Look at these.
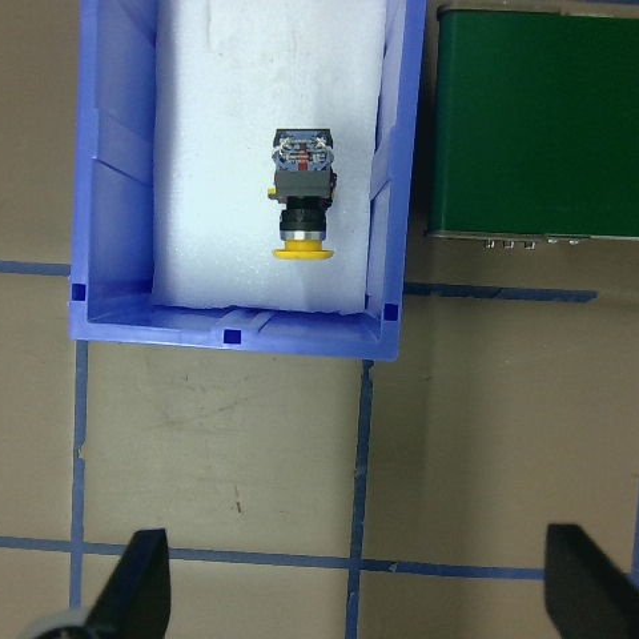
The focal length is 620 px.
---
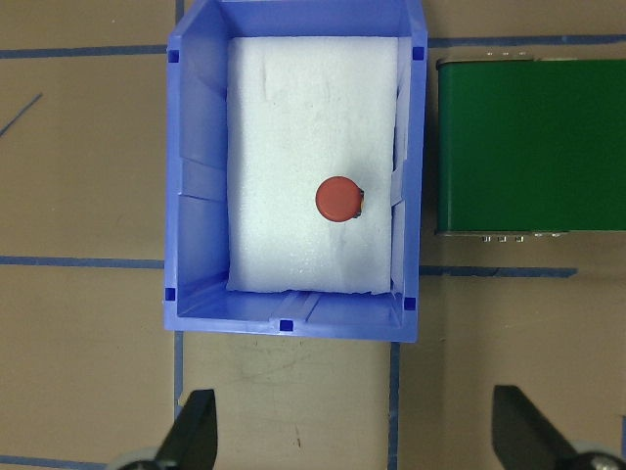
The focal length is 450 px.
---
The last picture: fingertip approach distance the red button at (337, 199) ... 0.22 meters.
